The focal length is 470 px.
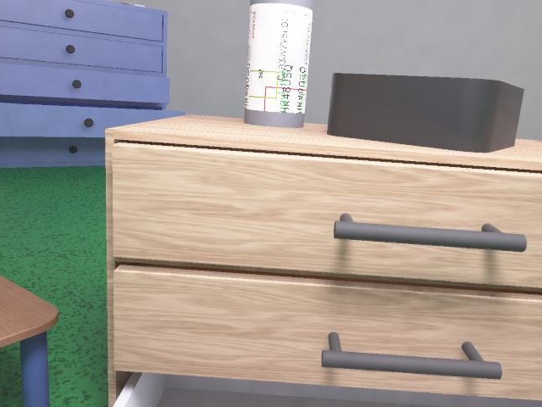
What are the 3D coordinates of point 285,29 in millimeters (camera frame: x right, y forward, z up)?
(14, 458, 169)

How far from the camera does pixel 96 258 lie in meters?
0.847

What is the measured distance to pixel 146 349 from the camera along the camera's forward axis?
13.73 inches

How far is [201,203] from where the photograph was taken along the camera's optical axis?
323mm

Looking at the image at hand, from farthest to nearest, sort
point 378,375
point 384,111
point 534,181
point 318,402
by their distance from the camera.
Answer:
point 318,402 > point 384,111 > point 378,375 > point 534,181

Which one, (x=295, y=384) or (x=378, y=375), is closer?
(x=378, y=375)

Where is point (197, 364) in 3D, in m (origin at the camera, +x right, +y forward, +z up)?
(-0.054, 0.350, -0.118)

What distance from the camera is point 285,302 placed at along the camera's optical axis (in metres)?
0.336

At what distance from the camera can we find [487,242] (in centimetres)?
28.4

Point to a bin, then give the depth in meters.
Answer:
[425,111], 0.365 meters

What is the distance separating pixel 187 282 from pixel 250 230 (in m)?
0.059

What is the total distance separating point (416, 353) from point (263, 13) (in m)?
0.335

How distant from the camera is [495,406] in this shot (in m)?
0.469

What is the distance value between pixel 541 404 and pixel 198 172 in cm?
41.7

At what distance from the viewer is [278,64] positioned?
1.526 ft

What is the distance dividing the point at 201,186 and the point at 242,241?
0.047 metres

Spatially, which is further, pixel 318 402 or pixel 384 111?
pixel 318 402

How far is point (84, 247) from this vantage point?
899mm
